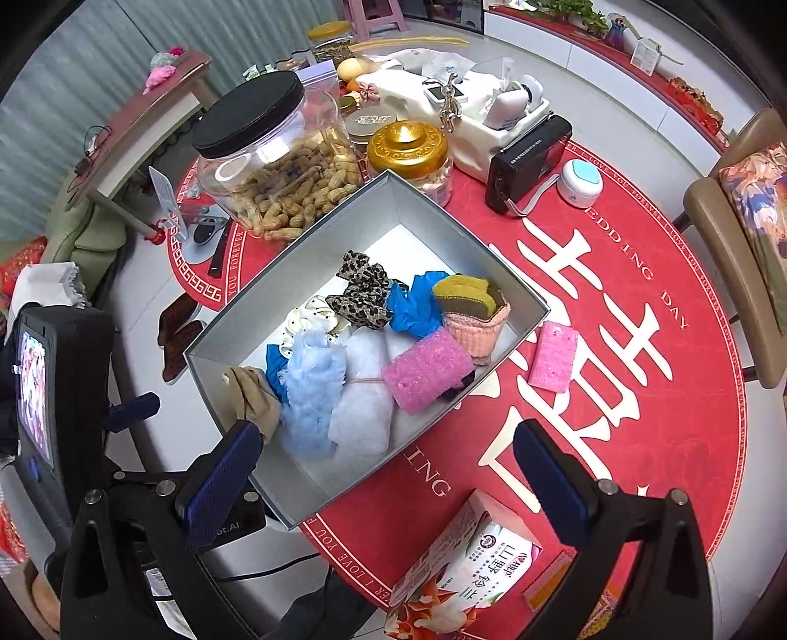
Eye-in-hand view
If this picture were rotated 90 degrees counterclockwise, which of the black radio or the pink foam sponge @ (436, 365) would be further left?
the black radio
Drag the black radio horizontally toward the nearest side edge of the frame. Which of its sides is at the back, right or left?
left
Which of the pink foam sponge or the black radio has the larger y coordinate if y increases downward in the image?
the pink foam sponge
